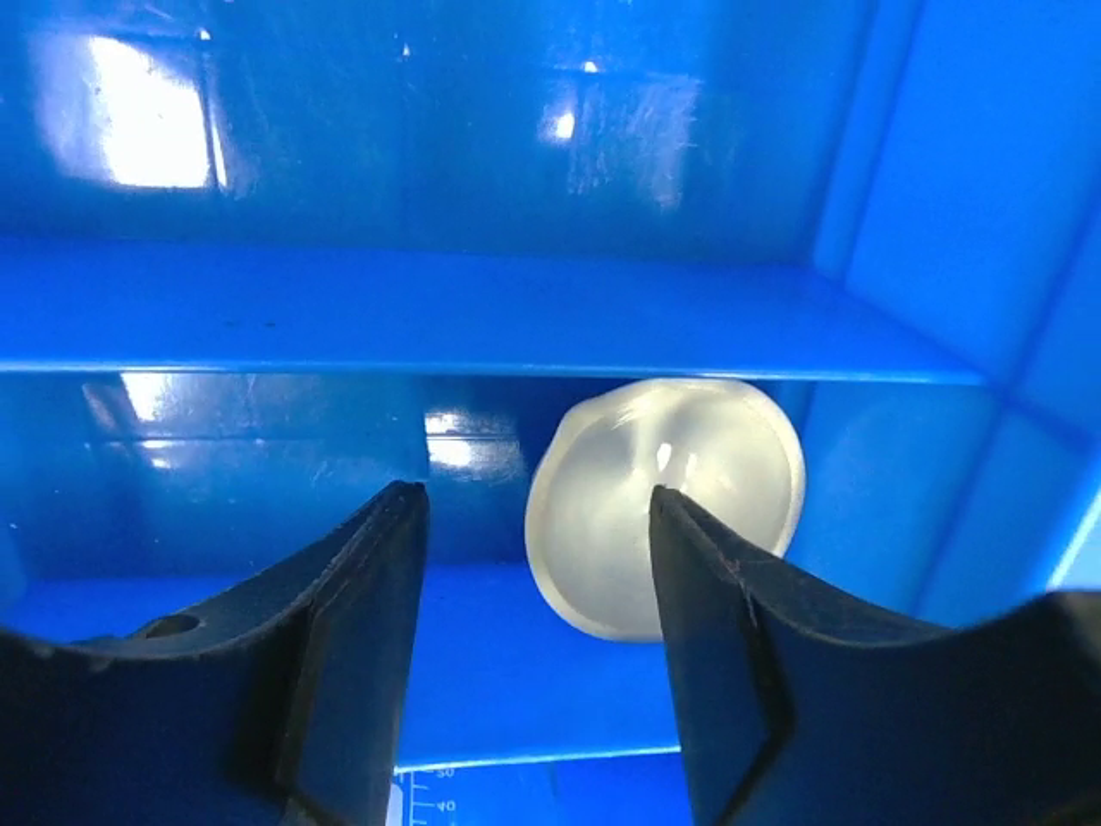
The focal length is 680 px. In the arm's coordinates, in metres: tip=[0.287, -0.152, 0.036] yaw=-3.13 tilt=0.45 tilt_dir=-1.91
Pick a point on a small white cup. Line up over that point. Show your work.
Small white cup: at (713, 439)
Going straight down, the gripper lands at: (536, 499)
Error right in the image ≈ 0.037 m
Error up in the image ≈ 0.014 m
Image right, in the arm's axes = (cos(yaw), sin(yaw)) = (cos(-3.13), sin(-3.13)) = (-1.000, -0.012)
Image up, in the arm's axes = (-sin(yaw), cos(yaw)) = (0.012, -1.000)
Move = error right * image right + error up * image up = 0.037 * (-1.000, -0.012) + 0.014 * (0.012, -1.000) = (-0.037, -0.014) m
New position = tip + move = (0.287, -0.152) + (-0.037, -0.014) = (0.250, -0.166) m
Distance to move = sqrt((-0.037)^2 + (-0.014)^2) = 0.040 m
Lined up before moving (within 0.02 m)? 0.040 >= 0.02, so no
